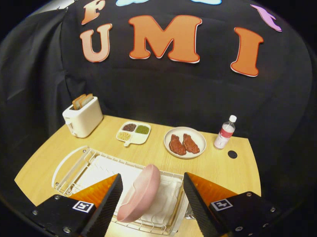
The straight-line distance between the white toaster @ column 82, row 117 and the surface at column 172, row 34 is 60.4cm.
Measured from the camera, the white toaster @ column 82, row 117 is 50.8cm away.
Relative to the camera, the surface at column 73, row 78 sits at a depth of 76.7cm.
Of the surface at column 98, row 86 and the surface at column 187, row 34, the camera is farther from the surface at column 98, row 86.
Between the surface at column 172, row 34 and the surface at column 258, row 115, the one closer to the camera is the surface at column 172, row 34.
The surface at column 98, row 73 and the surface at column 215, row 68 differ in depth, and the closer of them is the surface at column 215, row 68.
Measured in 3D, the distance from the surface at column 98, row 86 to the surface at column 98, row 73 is 10.2cm.
